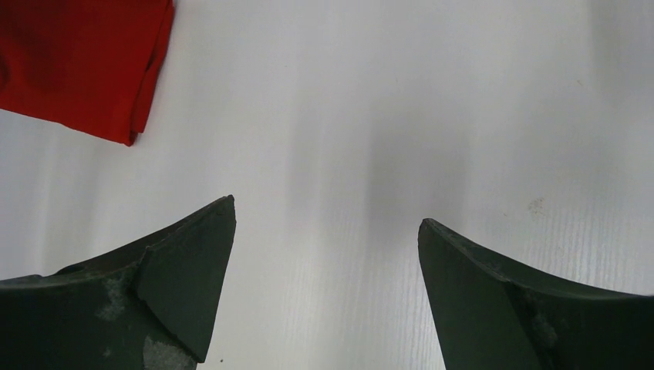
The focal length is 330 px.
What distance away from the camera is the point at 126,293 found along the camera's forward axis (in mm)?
73

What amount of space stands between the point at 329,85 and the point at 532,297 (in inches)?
11.00

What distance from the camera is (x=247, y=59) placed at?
1.181ft

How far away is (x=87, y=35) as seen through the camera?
410 mm

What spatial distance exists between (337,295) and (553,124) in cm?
21.8

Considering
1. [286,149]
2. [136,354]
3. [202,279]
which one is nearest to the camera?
[136,354]

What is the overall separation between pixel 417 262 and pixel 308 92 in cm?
18.7

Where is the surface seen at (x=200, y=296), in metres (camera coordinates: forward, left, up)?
(0.113, 0.044, -0.037)

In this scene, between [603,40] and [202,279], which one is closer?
[202,279]

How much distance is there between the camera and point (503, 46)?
0.256 m

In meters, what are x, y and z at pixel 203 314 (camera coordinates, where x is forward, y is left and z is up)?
(0.116, 0.044, -0.045)

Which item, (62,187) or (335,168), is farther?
(62,187)

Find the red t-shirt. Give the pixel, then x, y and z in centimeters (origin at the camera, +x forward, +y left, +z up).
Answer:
(85, 62), at (41.3, 30.5, 15.5)

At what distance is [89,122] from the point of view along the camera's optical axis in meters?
0.421

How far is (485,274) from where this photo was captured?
0.085 meters

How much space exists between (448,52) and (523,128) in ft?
0.280

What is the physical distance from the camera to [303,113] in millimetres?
325

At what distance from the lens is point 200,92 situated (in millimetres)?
385
